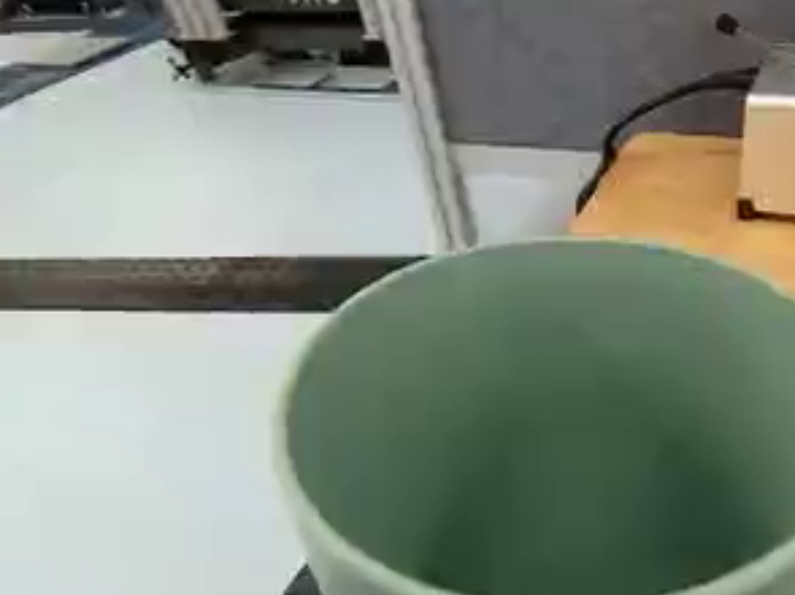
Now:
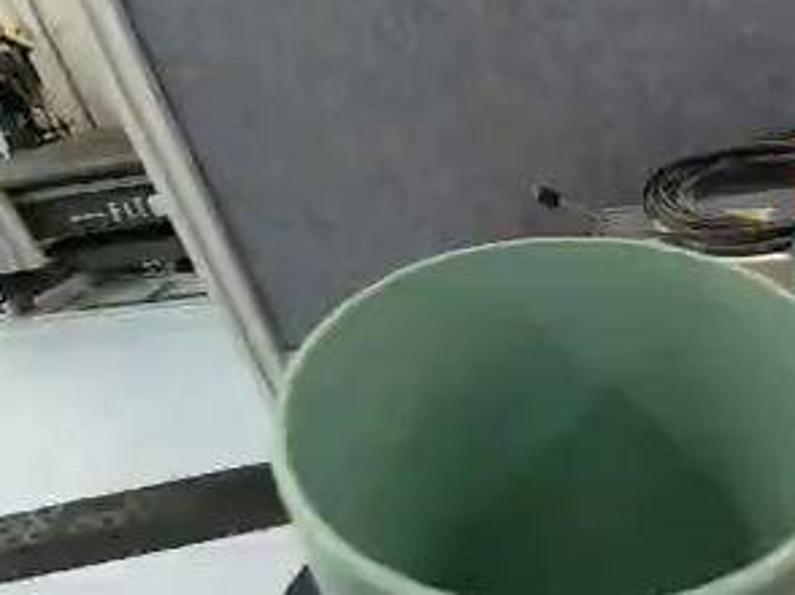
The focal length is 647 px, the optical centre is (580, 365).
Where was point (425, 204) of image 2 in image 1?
[605, 16]
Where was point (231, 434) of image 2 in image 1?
[374, 227]
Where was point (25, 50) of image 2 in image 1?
out of view
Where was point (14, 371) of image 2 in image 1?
[194, 136]
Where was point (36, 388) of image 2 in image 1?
[212, 154]
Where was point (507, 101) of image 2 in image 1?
out of view
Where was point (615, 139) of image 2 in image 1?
out of view
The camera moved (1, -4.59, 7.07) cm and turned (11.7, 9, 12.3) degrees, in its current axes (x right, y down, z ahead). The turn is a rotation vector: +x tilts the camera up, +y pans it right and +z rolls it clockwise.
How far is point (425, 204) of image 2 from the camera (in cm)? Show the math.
Match in image 1: (605, 16)
Lens distortion: small
With the camera's turn undone = (605, 16) rotated by (-11.7, -9, -12.3) degrees = (449, 180)
Disparity in x = 449 − 425 = 24 px
Pixels from centre = 449 − 580 = -131 px
Depth = (focal length × move right − pixels from centre × move ahead) ÷ disparity = (647 × 1 − (-131) × 7.07) ÷ 24 = (647 − (-926.17)) ÷ 24 = 1573.17 ÷ 24 = 65.5 cm
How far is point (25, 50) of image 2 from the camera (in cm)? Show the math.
Match in image 1: out of view, so can't triangulate
Estimated depth ≈ 535.8 cm
